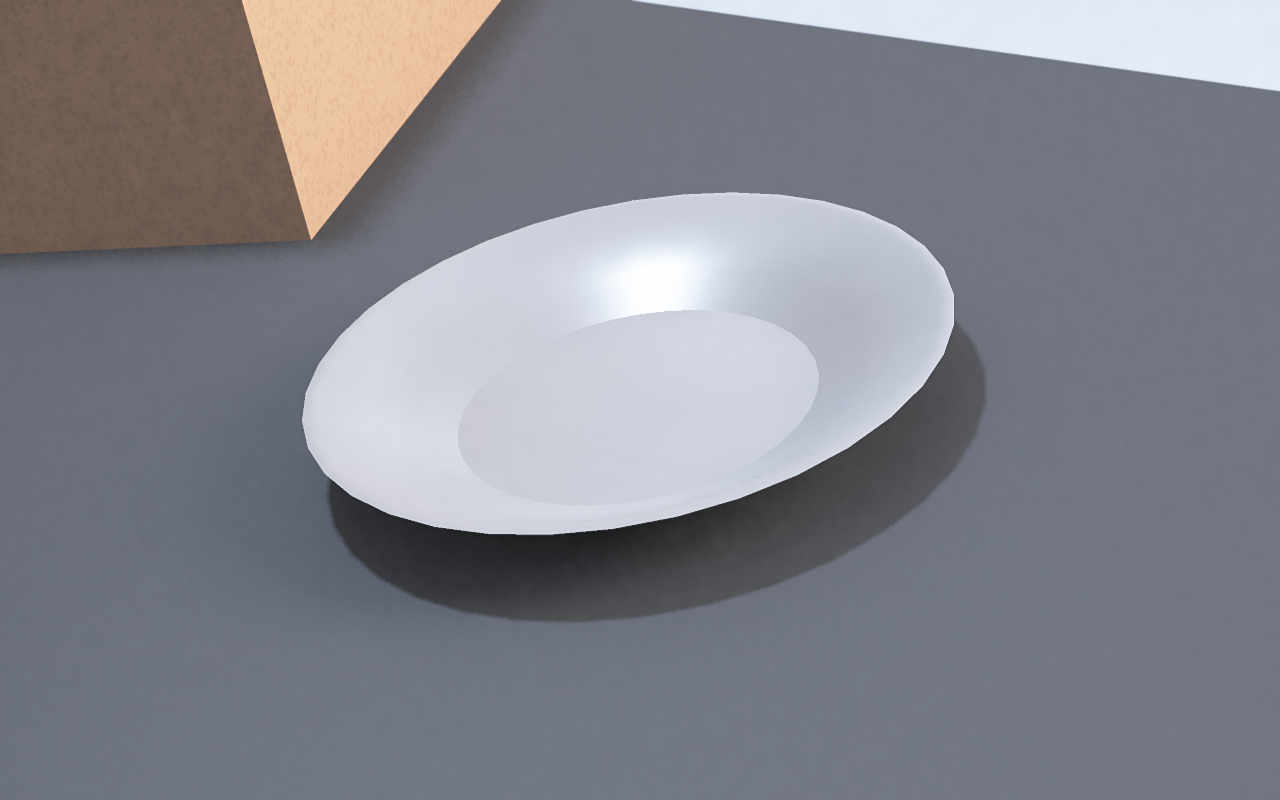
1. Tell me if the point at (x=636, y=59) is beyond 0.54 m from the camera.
Yes.
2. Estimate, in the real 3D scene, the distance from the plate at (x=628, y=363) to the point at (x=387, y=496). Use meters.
About 0.094 m.
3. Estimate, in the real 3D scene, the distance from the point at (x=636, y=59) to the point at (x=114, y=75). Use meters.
About 0.189 m.
